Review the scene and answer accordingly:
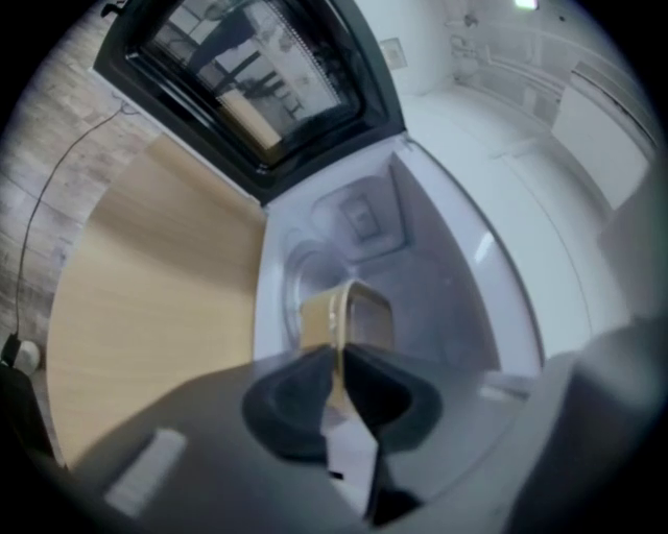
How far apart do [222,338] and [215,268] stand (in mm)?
75

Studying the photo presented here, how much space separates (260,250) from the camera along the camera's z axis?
0.710 ft

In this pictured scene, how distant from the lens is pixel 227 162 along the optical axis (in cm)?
15.7

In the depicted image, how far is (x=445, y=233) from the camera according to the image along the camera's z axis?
0.111m

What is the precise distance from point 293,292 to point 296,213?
12.1 centimetres

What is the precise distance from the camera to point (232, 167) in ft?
0.539

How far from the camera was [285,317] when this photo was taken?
0.514 ft

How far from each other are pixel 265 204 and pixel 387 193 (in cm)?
19.1

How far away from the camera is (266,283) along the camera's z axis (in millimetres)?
171

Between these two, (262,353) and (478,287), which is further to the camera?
(262,353)

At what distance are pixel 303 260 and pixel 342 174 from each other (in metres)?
0.127

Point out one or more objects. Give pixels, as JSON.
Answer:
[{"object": "food container", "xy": [349, 312]}]

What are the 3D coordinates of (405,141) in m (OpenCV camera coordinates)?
(0.085, -0.152, 0.152)

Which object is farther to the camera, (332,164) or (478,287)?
(332,164)

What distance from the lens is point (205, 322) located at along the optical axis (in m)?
0.121

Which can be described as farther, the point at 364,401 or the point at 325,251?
the point at 325,251

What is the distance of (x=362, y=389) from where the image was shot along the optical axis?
0.263 feet

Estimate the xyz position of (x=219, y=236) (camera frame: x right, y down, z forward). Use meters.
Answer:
(-0.138, -0.036, 0.162)
